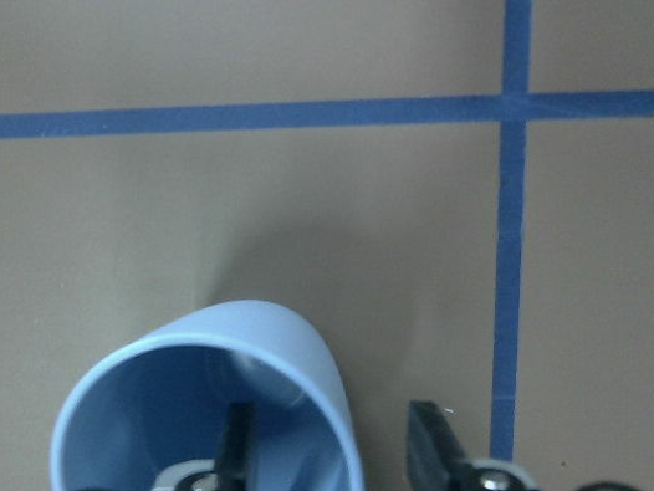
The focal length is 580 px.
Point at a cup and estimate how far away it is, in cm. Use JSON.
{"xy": [146, 413], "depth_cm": 19.4}
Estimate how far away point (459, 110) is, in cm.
21.8
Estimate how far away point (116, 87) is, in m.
0.225
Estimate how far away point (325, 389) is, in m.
0.151
